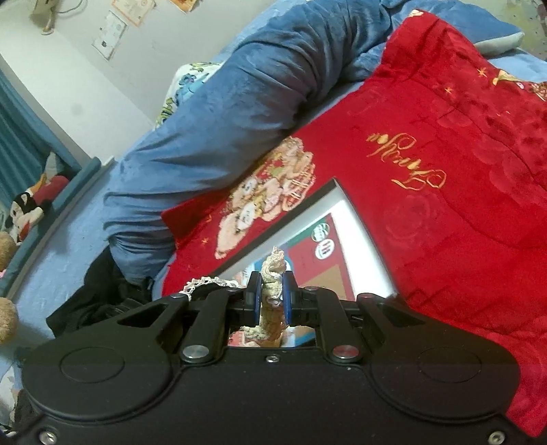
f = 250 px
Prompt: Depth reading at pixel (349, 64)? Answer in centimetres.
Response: 60.1 cm

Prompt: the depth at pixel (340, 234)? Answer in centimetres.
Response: 32.6 cm

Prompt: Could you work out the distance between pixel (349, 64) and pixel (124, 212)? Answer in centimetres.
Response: 79.7 cm

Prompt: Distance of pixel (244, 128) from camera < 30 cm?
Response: nope

